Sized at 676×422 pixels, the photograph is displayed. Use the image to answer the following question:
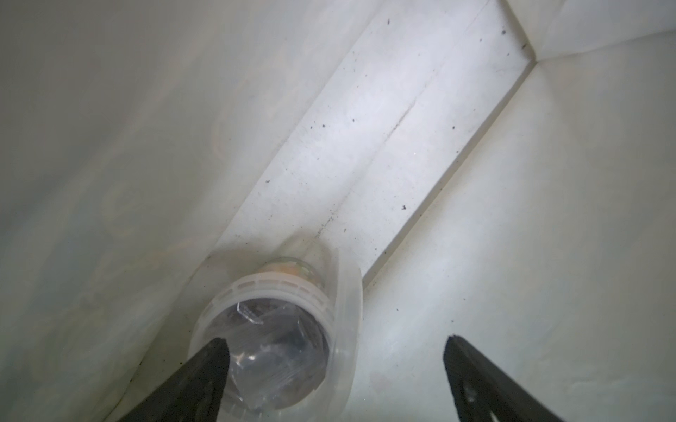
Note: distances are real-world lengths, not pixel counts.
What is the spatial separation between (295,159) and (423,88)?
91 mm

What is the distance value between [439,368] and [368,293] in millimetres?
62

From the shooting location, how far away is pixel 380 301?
0.523ft

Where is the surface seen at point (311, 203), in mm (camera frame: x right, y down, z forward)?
(-17, -6, 162)

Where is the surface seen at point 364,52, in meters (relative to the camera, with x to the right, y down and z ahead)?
(0.017, -0.089, 0.139)

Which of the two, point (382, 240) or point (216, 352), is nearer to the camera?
point (216, 352)

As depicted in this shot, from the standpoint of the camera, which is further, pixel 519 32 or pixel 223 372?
pixel 519 32

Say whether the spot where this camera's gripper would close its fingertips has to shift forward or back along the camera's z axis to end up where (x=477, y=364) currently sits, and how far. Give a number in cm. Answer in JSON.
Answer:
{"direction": "back", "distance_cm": 2.1}

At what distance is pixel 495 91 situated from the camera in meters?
0.15

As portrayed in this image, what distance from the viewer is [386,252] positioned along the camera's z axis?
160 mm

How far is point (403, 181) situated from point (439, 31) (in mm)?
84

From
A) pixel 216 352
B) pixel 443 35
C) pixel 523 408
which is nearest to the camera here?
pixel 523 408

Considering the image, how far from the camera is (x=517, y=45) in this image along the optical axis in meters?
0.14

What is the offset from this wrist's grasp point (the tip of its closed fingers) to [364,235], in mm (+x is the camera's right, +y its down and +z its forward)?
(19, -36, 66)

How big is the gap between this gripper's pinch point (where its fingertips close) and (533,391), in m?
0.12

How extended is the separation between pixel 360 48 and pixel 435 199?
0.10 m

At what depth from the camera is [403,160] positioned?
15.4 centimetres

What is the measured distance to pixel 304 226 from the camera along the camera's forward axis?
0.17 meters

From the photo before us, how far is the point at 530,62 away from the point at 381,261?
146 mm

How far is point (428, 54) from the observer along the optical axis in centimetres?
14.2

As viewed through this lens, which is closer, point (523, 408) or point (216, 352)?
point (523, 408)

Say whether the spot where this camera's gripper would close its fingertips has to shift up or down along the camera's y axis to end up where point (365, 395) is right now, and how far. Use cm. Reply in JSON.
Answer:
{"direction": "down", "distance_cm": 6.5}

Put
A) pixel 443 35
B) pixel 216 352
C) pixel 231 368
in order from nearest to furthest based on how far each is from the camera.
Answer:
pixel 216 352
pixel 231 368
pixel 443 35

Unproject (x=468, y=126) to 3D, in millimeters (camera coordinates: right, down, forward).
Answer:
(84, -52, 149)

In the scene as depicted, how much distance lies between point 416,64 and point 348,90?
0.142ft

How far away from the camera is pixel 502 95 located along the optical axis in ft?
0.48

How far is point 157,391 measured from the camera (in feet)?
0.22
